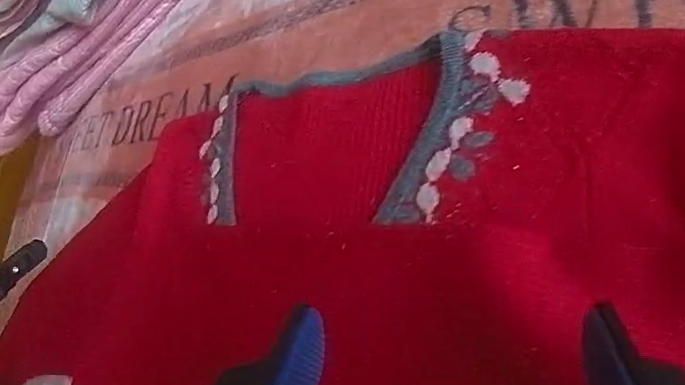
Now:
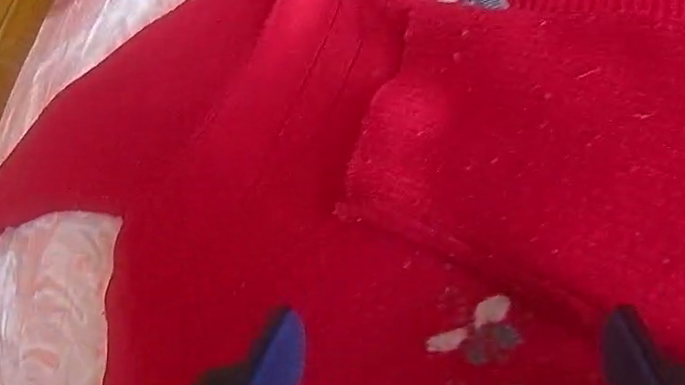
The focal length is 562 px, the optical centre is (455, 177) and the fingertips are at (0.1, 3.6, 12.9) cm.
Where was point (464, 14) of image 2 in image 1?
[212, 231]
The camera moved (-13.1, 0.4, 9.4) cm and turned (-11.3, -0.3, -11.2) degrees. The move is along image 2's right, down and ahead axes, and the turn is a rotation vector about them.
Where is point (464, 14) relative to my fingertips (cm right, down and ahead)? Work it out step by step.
Same point in image 1: (212, 231)
Lens distortion: too large to triangulate
Depth by eye ~ 18.5 cm
Right of the camera = (x - centre x) * depth / focal length = (464 - 455) * 18.5 / 562 = 0.3 cm
Down from the camera = (y - centre y) * depth / focal length = (14 - 177) * 18.5 / 562 = -5.4 cm
Offset = (right, down, depth) - fingertips = (0.3, -5.4, 18.5) - (0.1, 3.6, 12.9) = (0.2, -9.0, 5.6) cm
Would the fingertips close on that exact spot? no
